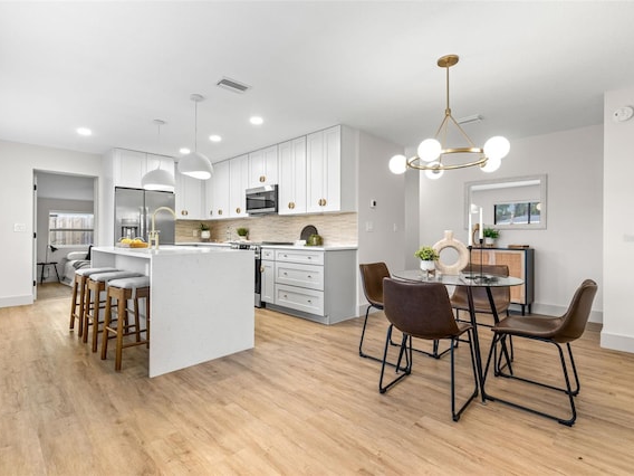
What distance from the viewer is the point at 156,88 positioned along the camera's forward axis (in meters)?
3.14

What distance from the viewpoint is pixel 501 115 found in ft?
12.9

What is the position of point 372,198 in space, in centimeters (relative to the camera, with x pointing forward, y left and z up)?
(474, -77, 56)

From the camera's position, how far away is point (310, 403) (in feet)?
6.95

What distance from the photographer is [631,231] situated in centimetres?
326

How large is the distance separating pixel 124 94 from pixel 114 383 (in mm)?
2661

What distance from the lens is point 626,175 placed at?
328 centimetres

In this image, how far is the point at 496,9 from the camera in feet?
6.93

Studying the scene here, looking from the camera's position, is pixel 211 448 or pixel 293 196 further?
pixel 293 196

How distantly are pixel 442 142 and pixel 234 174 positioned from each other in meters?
3.46

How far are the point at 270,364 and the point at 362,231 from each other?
2344 millimetres

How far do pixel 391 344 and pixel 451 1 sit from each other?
2.71 metres

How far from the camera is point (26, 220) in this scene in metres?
4.91

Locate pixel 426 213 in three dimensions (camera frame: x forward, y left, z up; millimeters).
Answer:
(5894, -1896, 416)

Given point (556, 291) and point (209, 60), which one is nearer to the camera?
point (209, 60)

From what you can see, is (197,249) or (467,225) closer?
(197,249)

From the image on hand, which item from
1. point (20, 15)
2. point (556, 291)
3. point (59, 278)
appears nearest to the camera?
point (20, 15)

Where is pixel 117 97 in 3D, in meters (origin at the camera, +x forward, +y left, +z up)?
(3.34, 2.02, 1.42)

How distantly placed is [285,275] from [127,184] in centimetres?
312

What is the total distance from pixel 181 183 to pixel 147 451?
5477 mm

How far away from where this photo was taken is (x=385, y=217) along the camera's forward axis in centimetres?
497

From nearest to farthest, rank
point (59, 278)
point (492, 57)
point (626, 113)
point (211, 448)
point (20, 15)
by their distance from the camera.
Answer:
point (211, 448), point (20, 15), point (492, 57), point (626, 113), point (59, 278)

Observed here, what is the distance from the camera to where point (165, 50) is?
2.50 m
